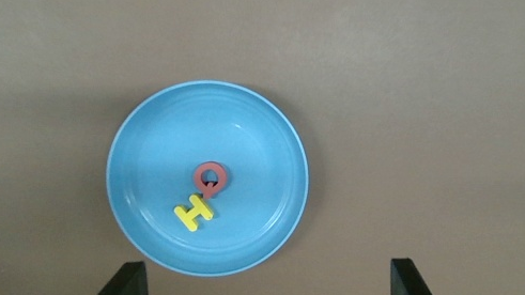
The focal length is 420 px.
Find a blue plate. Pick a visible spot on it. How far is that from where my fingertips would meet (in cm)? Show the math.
Where the fingertips would meet: pixel (270, 265), depth ≈ 16.4 cm
Blue plate: pixel (194, 123), depth ≈ 41.7 cm
Ahead = object depth - fingertip depth = 41.7 - 16.4 = 25.3 cm
Right of the fingertips ≈ -9.3 cm
Down from the fingertips ≈ -5.1 cm
Total distance = √(ahead² + right² + down²) = √(25.3² + (-9.3)² + (-5.1)²) = 27.4 cm
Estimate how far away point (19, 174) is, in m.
0.424
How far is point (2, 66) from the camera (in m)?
0.413
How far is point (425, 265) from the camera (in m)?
0.450
